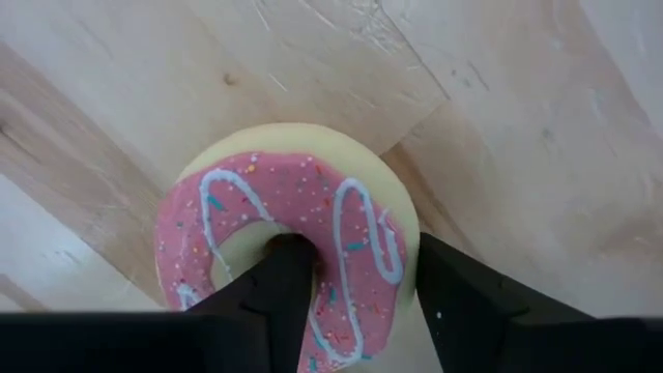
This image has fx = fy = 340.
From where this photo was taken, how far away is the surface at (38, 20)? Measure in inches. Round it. Maybe 4 inches.
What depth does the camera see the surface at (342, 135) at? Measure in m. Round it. Approximately 0.09 meters.
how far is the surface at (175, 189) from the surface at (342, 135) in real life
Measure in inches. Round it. I get 2 inches.
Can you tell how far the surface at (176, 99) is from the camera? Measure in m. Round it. The surface at (176, 99) sits about 0.11 meters away.
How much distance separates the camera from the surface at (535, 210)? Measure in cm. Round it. About 12 centimeters.
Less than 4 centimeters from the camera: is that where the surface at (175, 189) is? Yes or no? no
